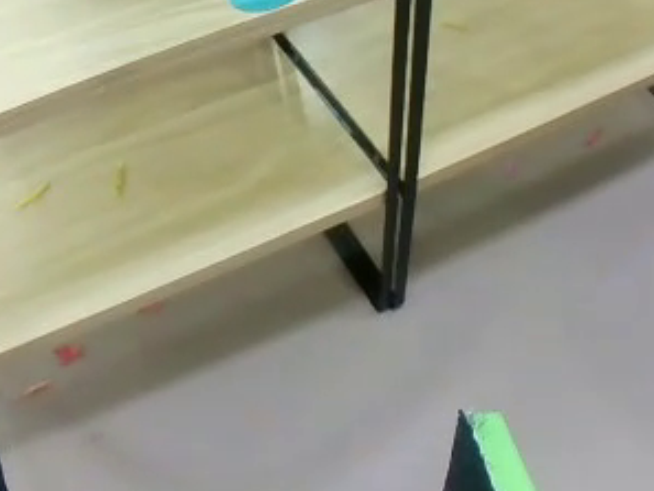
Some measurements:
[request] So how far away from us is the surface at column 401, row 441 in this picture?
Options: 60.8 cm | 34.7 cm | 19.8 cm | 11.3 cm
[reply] 60.8 cm
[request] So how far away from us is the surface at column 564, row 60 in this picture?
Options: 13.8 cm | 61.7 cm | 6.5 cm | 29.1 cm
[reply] 61.7 cm
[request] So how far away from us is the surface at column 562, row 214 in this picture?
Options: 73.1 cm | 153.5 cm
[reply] 73.1 cm
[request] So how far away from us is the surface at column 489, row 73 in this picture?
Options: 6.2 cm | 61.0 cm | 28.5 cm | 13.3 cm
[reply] 61.0 cm
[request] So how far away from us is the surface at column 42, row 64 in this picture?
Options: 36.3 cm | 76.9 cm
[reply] 36.3 cm
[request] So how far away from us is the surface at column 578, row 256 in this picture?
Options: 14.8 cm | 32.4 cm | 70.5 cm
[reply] 70.5 cm
